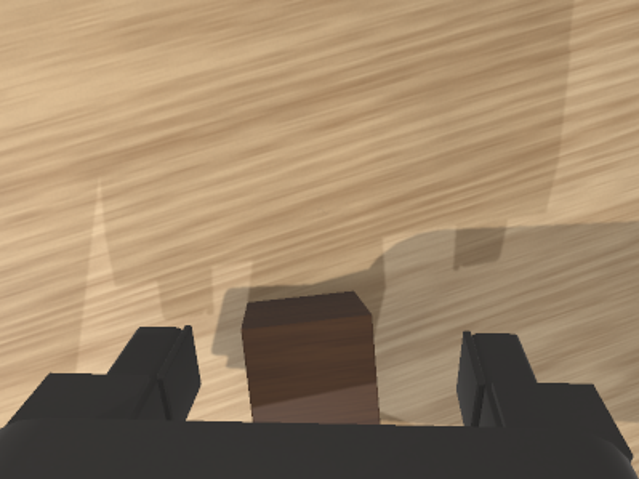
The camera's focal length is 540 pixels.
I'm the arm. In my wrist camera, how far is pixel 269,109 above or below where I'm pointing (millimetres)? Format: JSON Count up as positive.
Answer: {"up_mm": 58}
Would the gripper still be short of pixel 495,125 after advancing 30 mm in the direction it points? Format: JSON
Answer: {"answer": true}
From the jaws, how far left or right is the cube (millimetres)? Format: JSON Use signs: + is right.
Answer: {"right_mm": -4}
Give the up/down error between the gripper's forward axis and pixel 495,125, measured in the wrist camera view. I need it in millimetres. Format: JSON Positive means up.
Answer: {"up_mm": 51}
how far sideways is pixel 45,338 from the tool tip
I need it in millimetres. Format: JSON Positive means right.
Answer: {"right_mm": -85}
